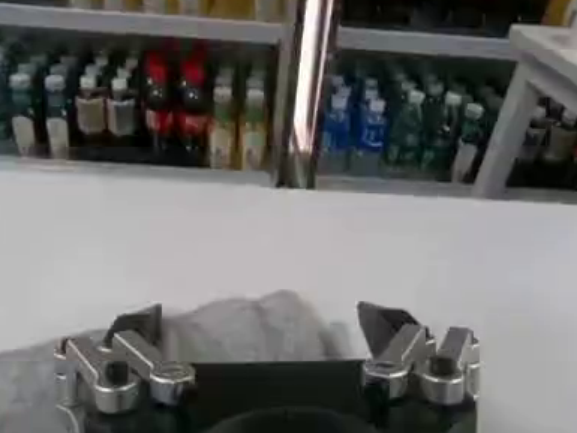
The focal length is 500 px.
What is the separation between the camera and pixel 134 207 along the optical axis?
0.932 ft

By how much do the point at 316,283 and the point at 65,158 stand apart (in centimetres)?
99.6

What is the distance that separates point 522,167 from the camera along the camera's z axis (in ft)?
3.884

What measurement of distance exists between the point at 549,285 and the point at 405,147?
2.944 feet

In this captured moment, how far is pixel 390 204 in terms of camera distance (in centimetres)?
32.1

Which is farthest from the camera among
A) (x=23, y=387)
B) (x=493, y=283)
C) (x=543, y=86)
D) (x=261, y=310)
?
(x=543, y=86)

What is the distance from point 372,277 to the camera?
25.9cm

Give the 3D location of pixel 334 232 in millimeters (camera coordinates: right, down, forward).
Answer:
(26, 9, 288)

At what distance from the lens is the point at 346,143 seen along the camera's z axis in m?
1.119

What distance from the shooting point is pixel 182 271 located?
0.244 meters

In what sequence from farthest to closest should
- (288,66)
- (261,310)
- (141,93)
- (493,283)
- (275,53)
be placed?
(275,53), (141,93), (288,66), (493,283), (261,310)

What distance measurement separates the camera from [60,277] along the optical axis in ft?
0.754

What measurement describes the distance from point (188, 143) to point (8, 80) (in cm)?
41.3

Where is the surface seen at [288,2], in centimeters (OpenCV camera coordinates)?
(-0.1, -39.9, 92.2)

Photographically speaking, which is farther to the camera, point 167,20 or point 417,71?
point 417,71

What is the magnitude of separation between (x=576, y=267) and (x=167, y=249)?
0.228m

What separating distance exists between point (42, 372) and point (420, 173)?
108.7 cm

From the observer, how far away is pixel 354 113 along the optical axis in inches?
44.31

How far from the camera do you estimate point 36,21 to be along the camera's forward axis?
0.930 m

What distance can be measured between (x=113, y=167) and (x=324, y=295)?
3.098 ft

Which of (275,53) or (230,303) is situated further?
(275,53)

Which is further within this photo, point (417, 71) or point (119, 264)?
point (417, 71)

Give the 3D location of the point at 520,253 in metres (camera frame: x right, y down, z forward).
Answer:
(0.133, 0.021, 0.294)
